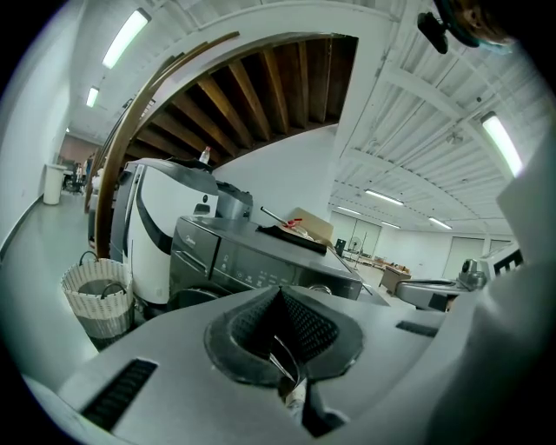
**How long would a straight line from point <250, 141> to point <303, 204> be in feet?**
Going straight from point <250, 141> to point <303, 204> covers 3.8 ft.

**Looking at this photo, what's the depth of the control panel at <247, 266> in feet?**
The estimated depth of the control panel at <247, 266> from the camera is 1.0 ft.

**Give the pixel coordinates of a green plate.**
There isn't a green plate in this view.

